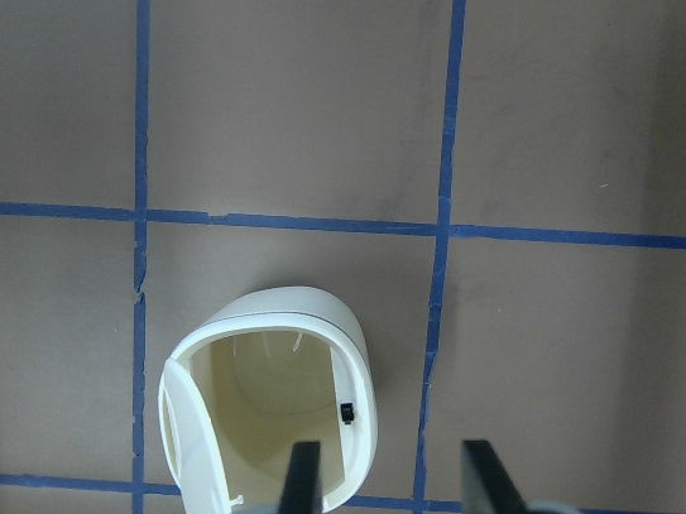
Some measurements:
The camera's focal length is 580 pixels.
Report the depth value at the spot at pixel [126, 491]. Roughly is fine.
51 centimeters

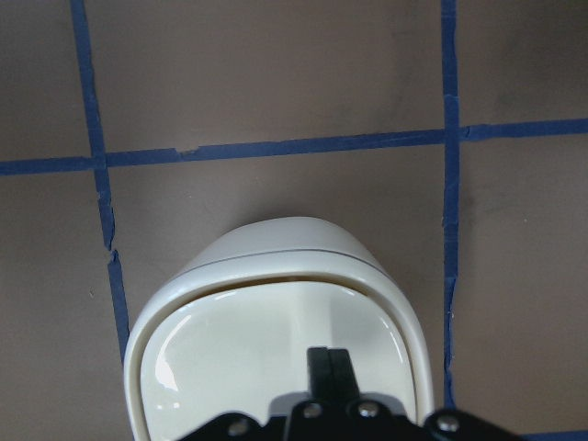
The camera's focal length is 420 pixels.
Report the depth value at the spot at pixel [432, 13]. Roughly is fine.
28 centimeters

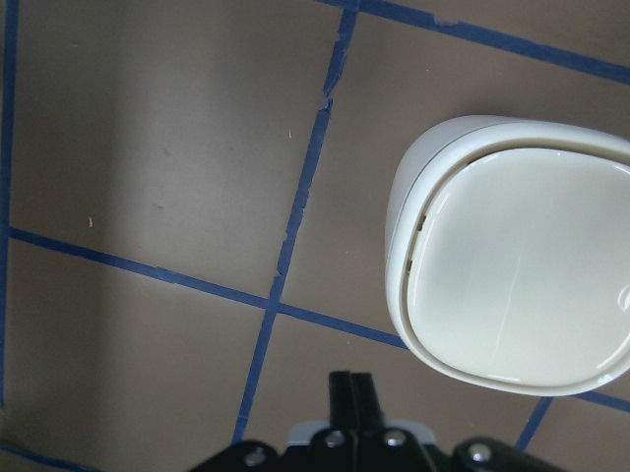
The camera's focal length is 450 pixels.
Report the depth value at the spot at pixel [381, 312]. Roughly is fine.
37 centimeters

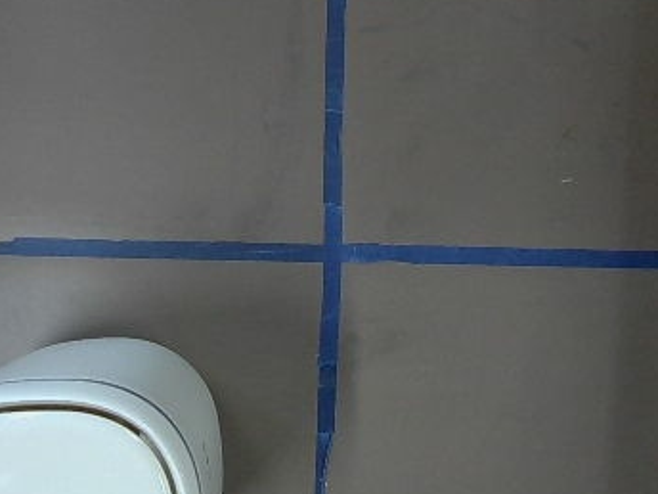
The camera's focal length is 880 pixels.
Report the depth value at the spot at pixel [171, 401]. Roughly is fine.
39 centimeters

